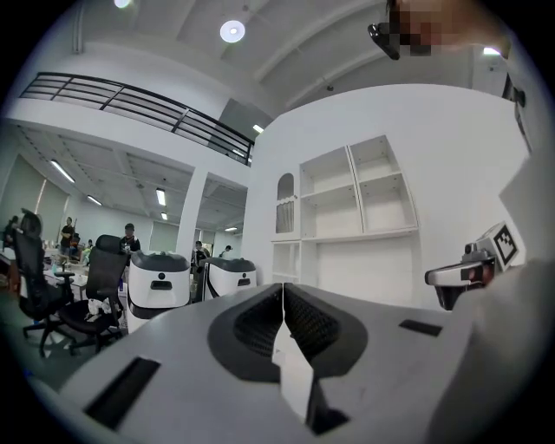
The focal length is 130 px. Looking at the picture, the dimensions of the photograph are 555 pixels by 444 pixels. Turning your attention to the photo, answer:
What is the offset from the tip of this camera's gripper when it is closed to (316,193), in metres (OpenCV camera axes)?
(0.257, -0.233, 0.768)

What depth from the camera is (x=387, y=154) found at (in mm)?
749

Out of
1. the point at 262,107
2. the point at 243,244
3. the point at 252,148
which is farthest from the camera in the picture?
the point at 262,107

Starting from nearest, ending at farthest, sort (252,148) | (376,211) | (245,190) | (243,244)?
(376,211) → (243,244) → (245,190) → (252,148)

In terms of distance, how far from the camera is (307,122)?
1.523 m

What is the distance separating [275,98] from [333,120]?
12.338ft

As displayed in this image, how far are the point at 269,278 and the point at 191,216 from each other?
1328 millimetres

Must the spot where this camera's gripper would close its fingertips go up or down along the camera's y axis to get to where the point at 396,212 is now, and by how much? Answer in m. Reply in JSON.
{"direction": "up", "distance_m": 0.103}

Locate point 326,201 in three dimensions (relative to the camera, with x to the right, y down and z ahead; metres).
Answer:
(0.378, -0.143, 0.997)

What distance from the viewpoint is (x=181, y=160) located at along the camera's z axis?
1550 mm

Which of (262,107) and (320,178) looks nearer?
(320,178)

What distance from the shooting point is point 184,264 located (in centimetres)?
95.1

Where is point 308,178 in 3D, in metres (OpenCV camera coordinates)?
(0.261, -0.368, 1.112)

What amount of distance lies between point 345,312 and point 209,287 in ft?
4.837

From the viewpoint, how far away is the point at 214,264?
1.244 metres

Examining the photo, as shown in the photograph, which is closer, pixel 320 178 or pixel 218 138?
pixel 320 178

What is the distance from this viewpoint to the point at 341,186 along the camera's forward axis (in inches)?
30.08

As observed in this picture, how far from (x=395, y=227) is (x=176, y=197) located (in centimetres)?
416.4

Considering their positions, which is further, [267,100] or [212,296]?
[267,100]

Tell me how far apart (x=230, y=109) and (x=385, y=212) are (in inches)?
179.10

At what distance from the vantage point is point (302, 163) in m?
1.018

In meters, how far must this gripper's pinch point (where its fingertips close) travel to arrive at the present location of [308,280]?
0.873

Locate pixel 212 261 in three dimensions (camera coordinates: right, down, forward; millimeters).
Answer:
(-708, 452, 1281)

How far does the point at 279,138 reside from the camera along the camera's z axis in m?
1.920

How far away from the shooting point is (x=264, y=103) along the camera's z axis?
307.3 cm

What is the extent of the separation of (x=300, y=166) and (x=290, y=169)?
0.097m

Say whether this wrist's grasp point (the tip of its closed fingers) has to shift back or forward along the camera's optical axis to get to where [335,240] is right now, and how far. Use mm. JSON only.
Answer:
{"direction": "forward", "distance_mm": 749}
